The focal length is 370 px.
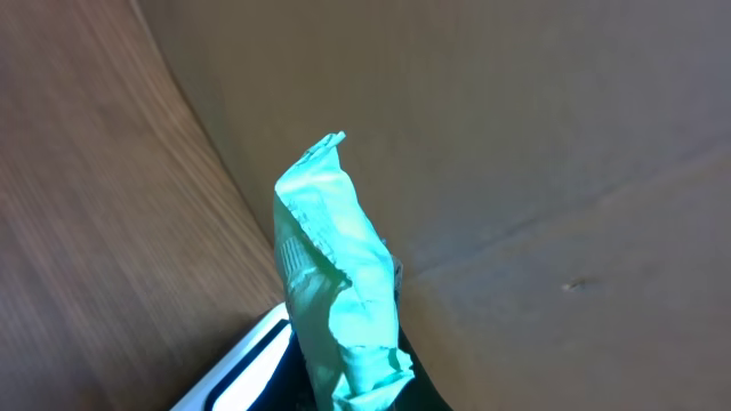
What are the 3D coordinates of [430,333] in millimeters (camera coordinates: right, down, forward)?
(53, 102, 289)

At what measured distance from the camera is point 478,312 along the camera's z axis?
261mm

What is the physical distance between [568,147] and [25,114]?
372 mm

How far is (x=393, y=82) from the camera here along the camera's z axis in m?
0.261

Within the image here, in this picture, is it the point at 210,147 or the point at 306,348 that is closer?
the point at 306,348

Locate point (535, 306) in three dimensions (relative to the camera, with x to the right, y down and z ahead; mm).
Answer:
(110, 66, 236)

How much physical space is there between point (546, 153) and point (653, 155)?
0.049m

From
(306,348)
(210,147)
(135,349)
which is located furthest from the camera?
(210,147)

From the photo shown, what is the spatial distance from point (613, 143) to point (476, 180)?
7.7 cm

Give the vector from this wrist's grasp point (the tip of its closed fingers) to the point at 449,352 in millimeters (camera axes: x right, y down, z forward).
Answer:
(67, 79, 188)

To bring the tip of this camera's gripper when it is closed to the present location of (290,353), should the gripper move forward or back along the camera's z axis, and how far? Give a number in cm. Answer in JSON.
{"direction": "back", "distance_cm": 2.0}

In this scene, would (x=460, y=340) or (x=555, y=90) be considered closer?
(x=555, y=90)

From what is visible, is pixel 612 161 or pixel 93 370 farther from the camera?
pixel 93 370

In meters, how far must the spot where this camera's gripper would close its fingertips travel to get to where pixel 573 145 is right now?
0.172

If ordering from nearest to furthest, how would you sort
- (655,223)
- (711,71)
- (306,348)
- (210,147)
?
(306,348)
(711,71)
(655,223)
(210,147)

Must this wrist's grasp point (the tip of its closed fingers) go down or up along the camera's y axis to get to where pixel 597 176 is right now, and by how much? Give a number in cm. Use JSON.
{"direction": "up", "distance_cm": 5.0}

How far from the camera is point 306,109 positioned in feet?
1.028

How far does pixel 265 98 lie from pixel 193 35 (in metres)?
0.121

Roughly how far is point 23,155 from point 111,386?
0.172 meters

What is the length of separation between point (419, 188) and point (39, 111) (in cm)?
29.3

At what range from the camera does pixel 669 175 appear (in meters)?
0.181

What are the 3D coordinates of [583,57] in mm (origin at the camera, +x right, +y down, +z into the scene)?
(115, -76, 192)

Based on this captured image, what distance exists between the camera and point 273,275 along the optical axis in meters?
0.343

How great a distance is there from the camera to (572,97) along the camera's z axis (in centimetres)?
19.8

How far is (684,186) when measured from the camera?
0.178 meters

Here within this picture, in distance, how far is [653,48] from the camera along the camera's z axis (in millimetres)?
174

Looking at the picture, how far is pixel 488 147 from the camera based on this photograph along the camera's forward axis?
0.231 meters
